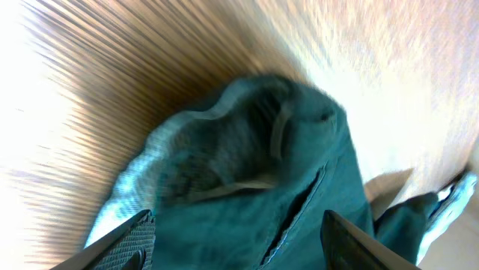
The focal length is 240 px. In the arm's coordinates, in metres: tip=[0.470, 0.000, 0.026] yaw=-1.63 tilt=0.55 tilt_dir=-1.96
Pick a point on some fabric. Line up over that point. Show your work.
Fabric: at (243, 168)
Going straight down, the gripper lands at: (208, 176)
Gap right in the picture ≈ 0.017 m
Gap up in the picture ≈ -0.001 m
Picture right, in the arm's axes = (cos(yaw), sin(yaw)) = (cos(-1.63), sin(-1.63)) = (-0.059, -0.998)
Picture up, in the arm's axes = (-sin(yaw), cos(yaw)) = (0.998, -0.059)
Move = gap right * picture right + gap up * picture up = 0.017 * (-0.059, -0.998) + (-0.001) * (0.998, -0.059) = (-0.002, -0.017) m
New position = tip + move = (0.470, 0.000) + (-0.002, -0.017) = (0.468, -0.017) m
Length of the move = sqrt((-0.002)^2 + (-0.017)^2) = 0.017 m
Lined up before moving (within 0.02 m)? 0.017 < 0.02, so yes
